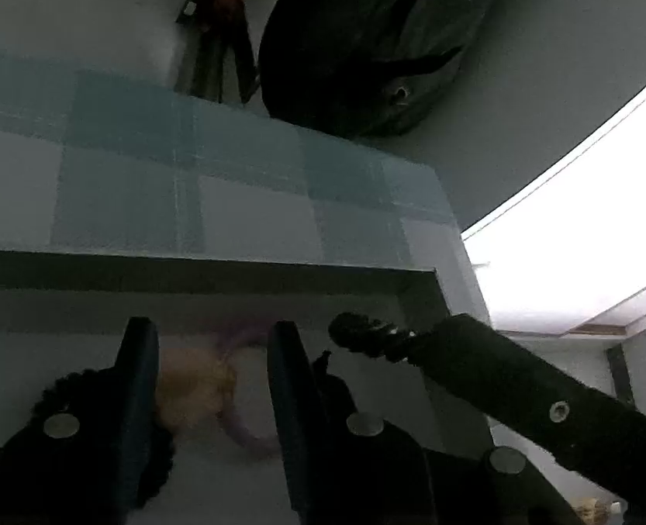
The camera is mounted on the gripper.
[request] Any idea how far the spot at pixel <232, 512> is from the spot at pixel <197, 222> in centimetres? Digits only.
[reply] 13.0
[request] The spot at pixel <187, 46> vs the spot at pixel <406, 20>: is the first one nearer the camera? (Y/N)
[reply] N
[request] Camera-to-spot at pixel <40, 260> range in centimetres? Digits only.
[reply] 10.7
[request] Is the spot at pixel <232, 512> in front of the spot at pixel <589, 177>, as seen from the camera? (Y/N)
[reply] Y
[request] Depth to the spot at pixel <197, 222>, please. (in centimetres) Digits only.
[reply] 21.8
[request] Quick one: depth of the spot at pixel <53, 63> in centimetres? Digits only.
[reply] 20.4
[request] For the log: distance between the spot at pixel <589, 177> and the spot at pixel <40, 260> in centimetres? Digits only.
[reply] 49.4
